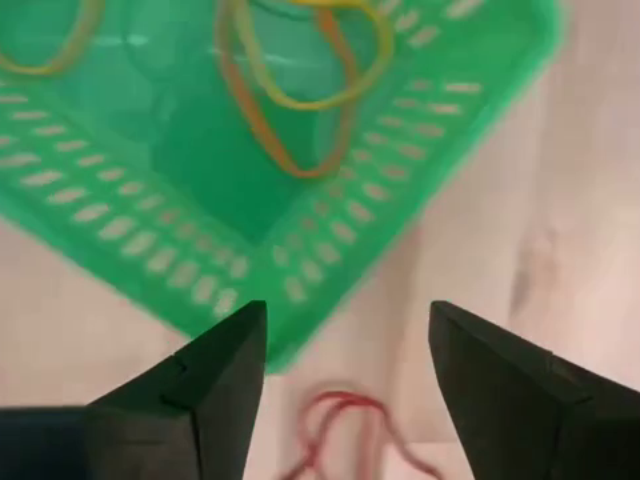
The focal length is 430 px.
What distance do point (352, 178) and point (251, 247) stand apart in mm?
43

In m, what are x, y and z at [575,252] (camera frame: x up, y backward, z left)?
(-0.005, -0.171, -0.101)

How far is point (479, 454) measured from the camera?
0.08 m

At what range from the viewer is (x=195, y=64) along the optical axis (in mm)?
139

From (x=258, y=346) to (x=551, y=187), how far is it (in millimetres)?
131

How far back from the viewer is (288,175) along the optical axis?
151mm

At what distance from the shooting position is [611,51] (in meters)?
0.15

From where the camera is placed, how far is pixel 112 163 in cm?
14.1

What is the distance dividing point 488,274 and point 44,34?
0.568 feet

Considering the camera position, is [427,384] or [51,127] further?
[427,384]

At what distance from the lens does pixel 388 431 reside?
181mm

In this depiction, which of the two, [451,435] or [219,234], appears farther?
[451,435]

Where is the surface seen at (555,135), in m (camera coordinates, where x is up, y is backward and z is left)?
(0.038, -0.159, -0.086)

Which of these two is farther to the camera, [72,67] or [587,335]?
[587,335]

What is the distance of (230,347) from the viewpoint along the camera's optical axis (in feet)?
0.25

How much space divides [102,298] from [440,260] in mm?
126

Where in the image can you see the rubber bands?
[292,92]

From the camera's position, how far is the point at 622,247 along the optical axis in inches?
6.82
